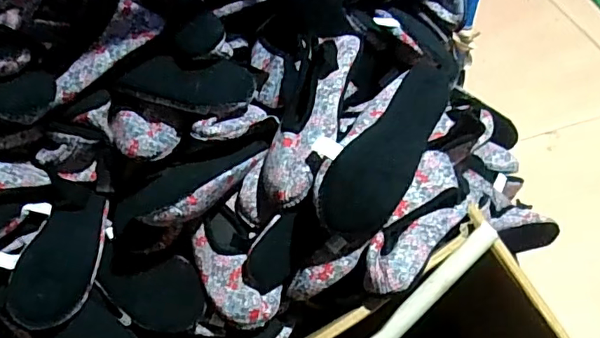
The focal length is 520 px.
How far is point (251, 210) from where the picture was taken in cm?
67.1

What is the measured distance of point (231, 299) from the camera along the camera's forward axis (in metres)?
0.63

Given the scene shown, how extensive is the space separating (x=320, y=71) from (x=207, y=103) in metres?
0.15

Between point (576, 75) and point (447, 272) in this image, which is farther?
point (576, 75)

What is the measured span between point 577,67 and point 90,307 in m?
1.18

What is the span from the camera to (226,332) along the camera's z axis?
65.4 centimetres

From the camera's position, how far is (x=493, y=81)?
1.27 m

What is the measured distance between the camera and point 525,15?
56.38 inches

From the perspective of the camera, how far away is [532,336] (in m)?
0.58

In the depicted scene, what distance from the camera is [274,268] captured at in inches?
24.98

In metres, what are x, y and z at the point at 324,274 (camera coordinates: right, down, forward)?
(0.030, 0.126, 0.621)

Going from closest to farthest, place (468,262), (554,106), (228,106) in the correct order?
(468,262) < (228,106) < (554,106)

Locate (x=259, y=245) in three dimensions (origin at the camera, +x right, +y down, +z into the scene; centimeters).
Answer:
(-4.9, 9.3, 62.8)

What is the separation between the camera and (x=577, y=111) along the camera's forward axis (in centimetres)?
116.7

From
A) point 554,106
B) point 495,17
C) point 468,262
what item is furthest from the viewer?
point 495,17

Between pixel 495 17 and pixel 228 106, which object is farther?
pixel 495 17

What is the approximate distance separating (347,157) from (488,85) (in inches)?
31.75

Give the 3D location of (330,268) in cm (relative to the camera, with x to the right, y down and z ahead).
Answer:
(3.6, 11.9, 62.1)

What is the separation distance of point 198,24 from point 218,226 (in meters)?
0.27

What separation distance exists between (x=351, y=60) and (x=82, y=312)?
0.47 m

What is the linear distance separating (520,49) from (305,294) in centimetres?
97.5

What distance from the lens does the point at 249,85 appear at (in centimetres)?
68.2

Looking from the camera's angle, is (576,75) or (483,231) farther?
(576,75)
